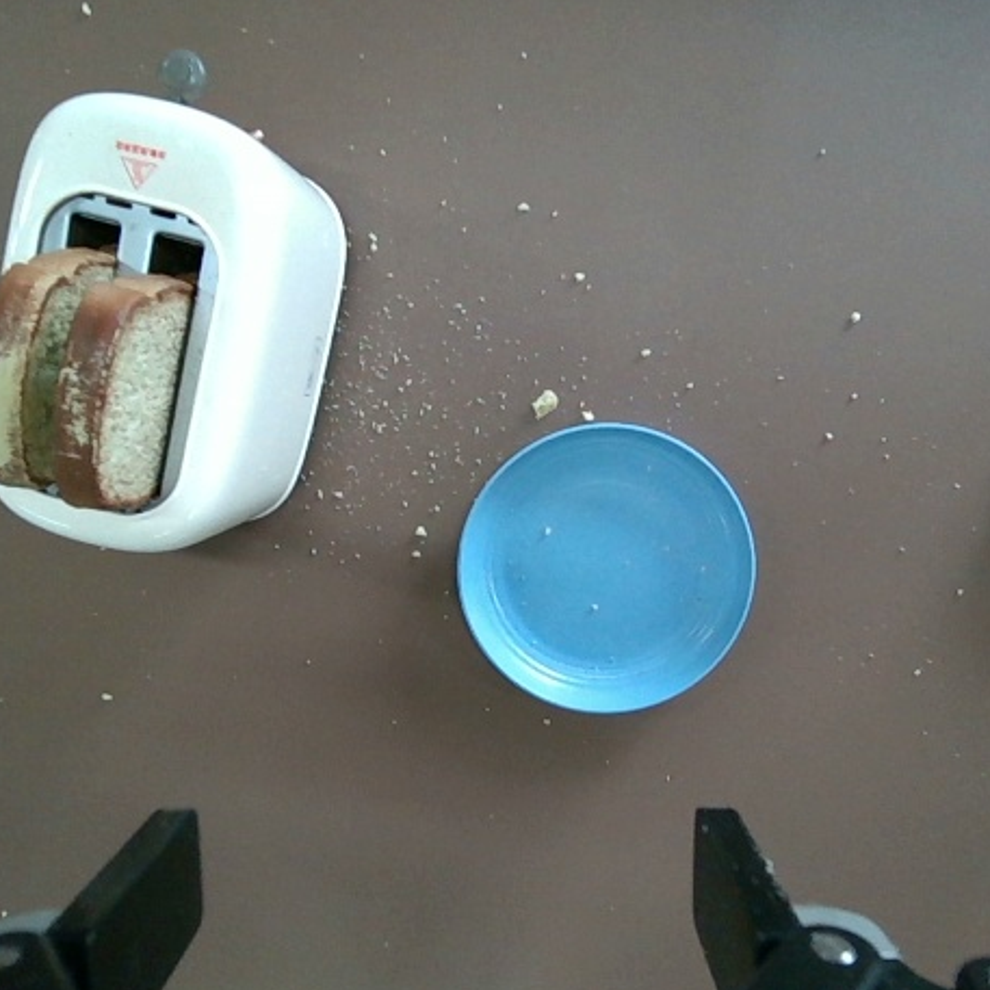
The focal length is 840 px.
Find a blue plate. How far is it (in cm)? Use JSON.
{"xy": [609, 553], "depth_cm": 57.3}
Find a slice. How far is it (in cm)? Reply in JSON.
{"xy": [118, 382], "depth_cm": 35.0}
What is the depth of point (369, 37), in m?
0.53
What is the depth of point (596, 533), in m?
0.57
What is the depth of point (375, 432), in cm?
56.9
